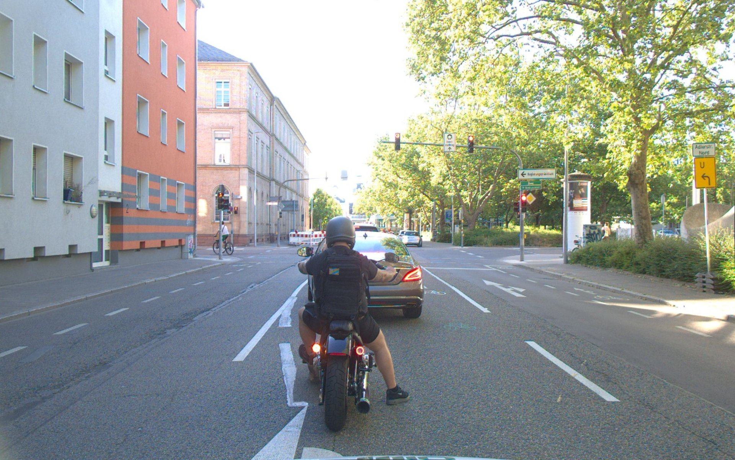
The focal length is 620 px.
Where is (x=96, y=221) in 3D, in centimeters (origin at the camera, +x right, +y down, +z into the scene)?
(-878, -15, 1956)

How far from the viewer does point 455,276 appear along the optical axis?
19966 mm

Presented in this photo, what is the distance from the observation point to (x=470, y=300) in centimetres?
1338

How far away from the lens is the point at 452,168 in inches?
2332

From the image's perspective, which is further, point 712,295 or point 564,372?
point 712,295

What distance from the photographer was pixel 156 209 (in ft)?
83.0

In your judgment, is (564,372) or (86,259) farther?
(86,259)

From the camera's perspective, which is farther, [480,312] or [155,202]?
[155,202]

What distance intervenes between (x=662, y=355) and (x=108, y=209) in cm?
1918

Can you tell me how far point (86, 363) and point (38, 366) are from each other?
0.49m

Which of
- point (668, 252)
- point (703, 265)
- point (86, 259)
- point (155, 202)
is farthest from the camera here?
point (155, 202)

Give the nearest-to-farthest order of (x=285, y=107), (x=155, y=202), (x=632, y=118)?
(x=632, y=118)
(x=155, y=202)
(x=285, y=107)

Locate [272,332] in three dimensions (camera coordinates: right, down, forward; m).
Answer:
(-1.50, 1.50, 9.18)

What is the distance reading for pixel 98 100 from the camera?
19648 mm

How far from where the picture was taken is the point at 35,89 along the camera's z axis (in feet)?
52.2

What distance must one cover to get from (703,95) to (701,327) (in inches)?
621

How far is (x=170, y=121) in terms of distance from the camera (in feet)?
89.0

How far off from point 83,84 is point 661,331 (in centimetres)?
1706

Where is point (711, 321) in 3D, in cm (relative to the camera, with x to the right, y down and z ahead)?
(602, 162, 1100)

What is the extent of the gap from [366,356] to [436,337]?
14.3 feet

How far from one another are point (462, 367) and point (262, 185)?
4983cm

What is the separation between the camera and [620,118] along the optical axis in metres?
19.2

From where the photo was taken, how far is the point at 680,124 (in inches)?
878
